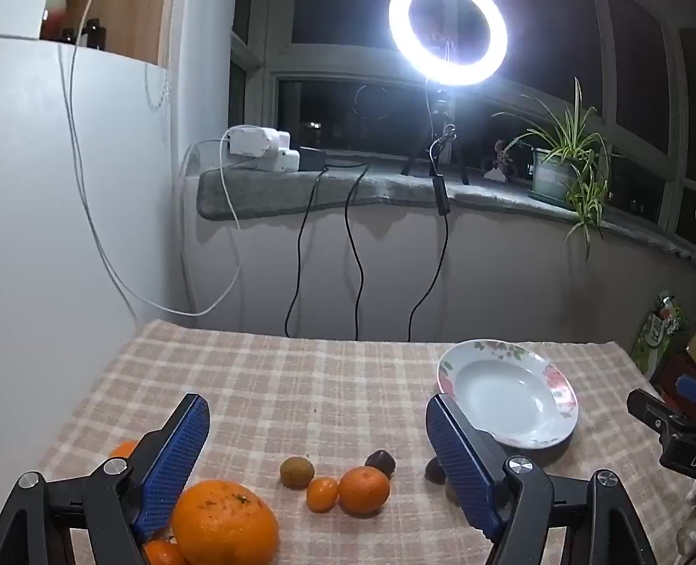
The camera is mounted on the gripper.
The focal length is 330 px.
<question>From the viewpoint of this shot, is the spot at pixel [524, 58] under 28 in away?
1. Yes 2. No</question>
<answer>2.</answer>
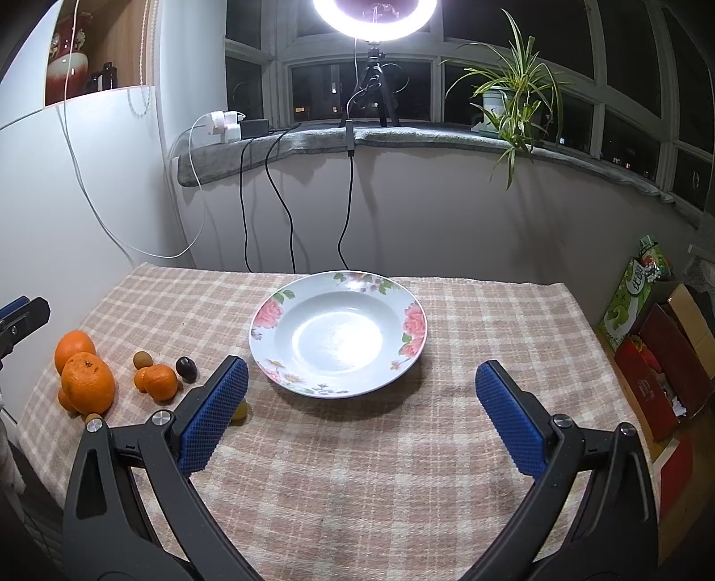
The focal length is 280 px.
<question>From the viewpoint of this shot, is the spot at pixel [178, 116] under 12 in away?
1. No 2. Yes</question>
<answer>1.</answer>
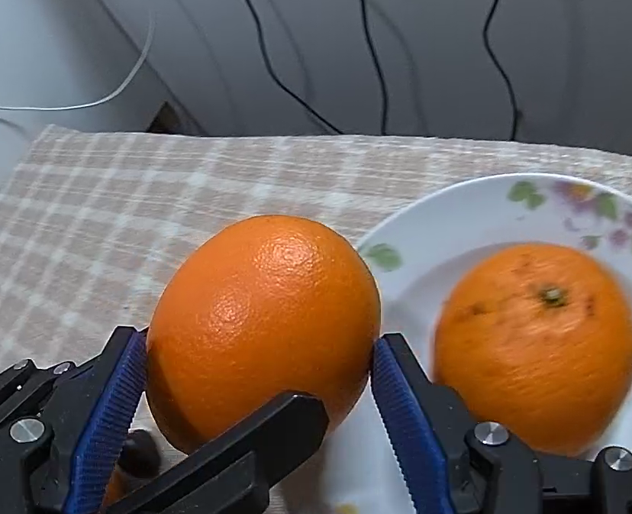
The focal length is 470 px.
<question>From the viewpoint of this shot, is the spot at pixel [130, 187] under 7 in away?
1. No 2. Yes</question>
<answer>1.</answer>
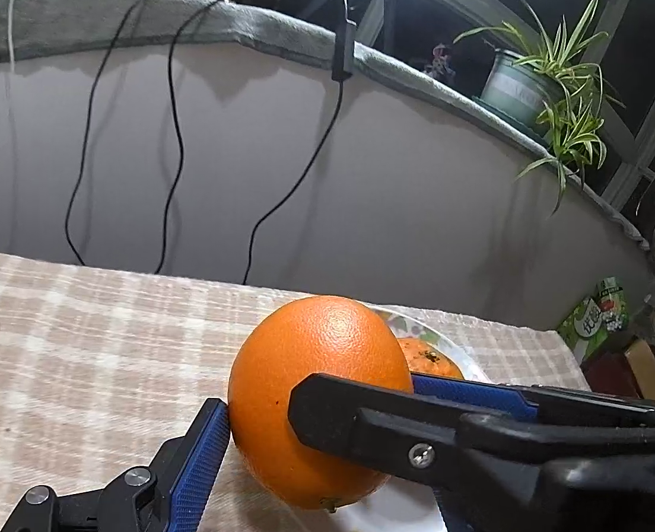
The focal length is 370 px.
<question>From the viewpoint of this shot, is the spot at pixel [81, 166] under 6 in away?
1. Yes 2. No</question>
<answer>2.</answer>
